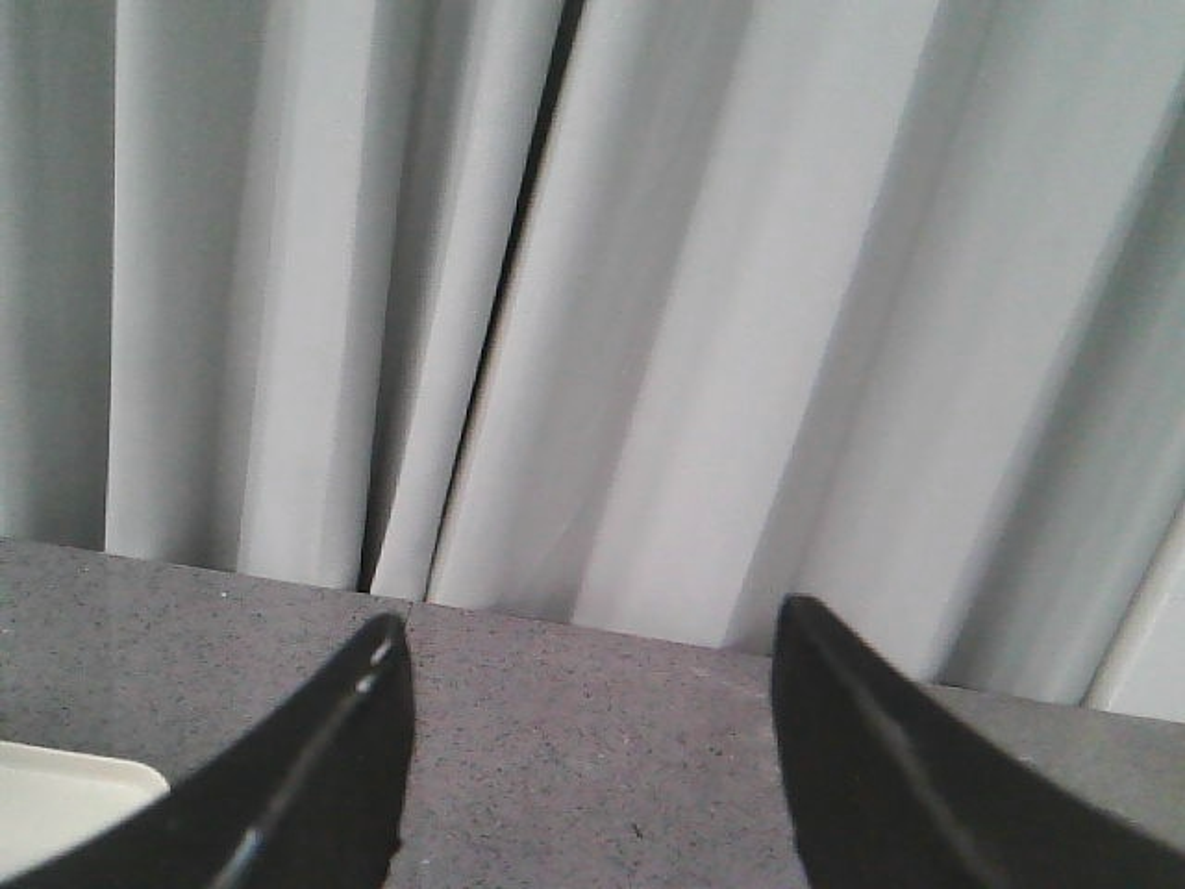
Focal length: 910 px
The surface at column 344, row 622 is 0.0 centimeters above the table.
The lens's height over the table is 41.6 centimeters.
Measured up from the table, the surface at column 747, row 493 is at 13.4 centimeters.
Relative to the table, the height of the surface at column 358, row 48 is 37.8 centimeters.
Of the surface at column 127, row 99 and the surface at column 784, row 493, the surface at column 127, row 99 is higher.
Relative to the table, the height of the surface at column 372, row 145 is 32.5 centimeters.
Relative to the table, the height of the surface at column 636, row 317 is 23.8 centimeters.
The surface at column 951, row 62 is 43.9 centimeters above the table.
